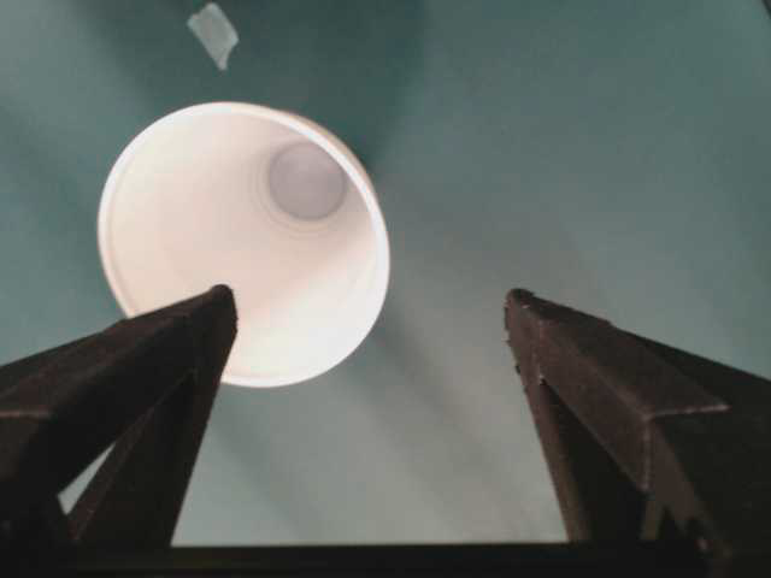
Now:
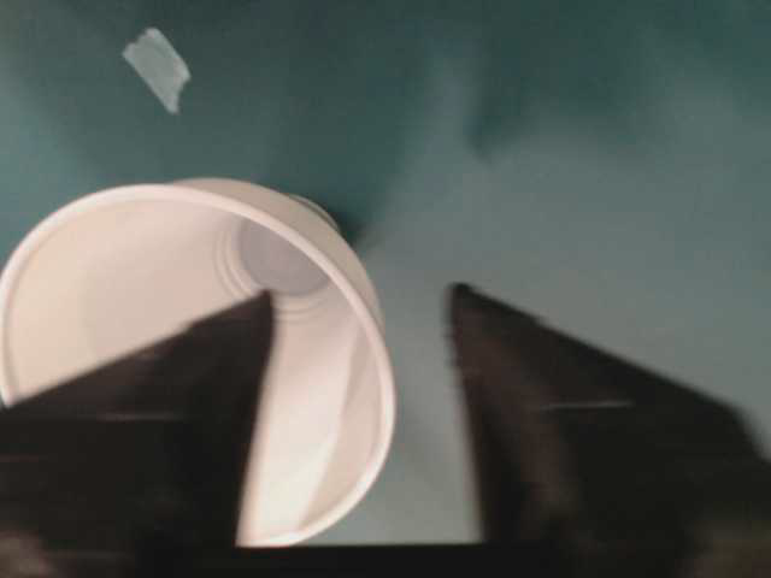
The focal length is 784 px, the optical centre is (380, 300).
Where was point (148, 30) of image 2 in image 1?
[208, 4]
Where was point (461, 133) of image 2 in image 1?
[445, 90]
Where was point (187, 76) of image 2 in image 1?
[236, 41]
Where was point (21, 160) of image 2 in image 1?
[100, 104]
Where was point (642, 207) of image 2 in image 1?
[581, 152]
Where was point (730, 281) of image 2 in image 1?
[648, 212]
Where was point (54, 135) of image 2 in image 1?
[129, 85]
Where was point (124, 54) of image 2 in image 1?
[188, 23]
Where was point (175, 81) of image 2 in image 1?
[226, 44]
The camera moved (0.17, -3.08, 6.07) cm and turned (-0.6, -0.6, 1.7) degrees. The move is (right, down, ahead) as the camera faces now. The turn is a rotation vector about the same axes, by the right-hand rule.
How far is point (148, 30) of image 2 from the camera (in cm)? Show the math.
In image 1: (208, 4)
Lens distortion: small
Without the rotation = (208, 4) rotated by (0.6, 0.6, -1.7) degrees = (207, 0)
Shift in x = 207 - 148 = 59 px
Pixels from centre = 207 - 380 = -173 px
Depth = (focal length · move right - pixels from centre · move ahead) / shift = (784 · 0.17 - (-173) · 6.07) / 59 = (133.28 - (-1050.11)) / 59 = 1183.39 / 59 = 20.1 cm
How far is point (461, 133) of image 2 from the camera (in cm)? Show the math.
In image 1: (445, 90)
Lens distortion: small
Without the rotation = (445, 90) rotated by (0.6, 0.6, -1.7) degrees = (447, 79)
Shift in y = 79 - 133 = -54 px
Pixels from centre = 79 - 300 = -221 px
Depth = (focal length · move down - pixels from centre · move ahead) / shift = (784 · (-3.08) - (-221) · 6.07) / (-54) = (-2414.72 - (-1341.47)) / (-54) = -1073.25 / (-54) = 19.9 cm
